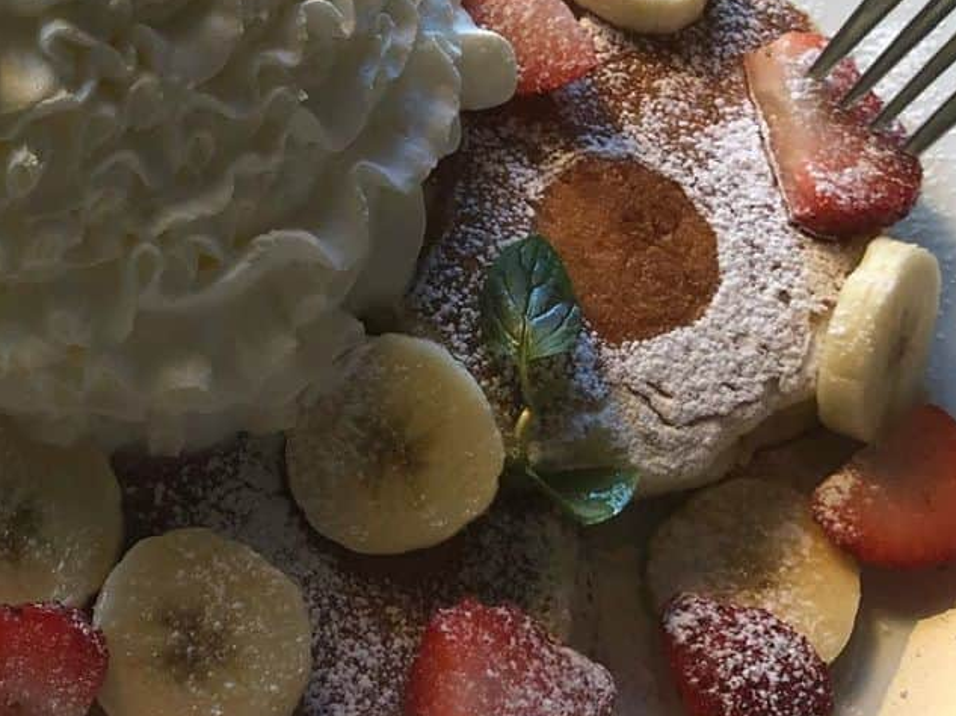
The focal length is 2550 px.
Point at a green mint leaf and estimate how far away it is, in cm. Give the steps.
Location: (527, 305)
Edge pixels: (523, 384), (532, 234)
Size in pixels = sqrt((532 - 523)^2 + (384 - 234)^2) = 150 px
Physical size ≈ 2.2 cm
Distance = focal length * physical size / size in pixels = 2550 * 2.2 / 150 = 37.4 cm
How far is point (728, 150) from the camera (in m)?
0.392
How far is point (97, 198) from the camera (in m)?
0.330
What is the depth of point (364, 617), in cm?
36.1
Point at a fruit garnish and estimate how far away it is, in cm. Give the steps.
Location: (536, 342)
Edge pixels: (509, 243), (585, 524)
Size in pixels = sqrt((585 - 509)^2 + (524 - 243)^2) = 291 px
Physical size ≈ 4.2 cm
Distance = focal length * physical size / size in pixels = 2550 * 4.2 / 291 = 36.8 cm
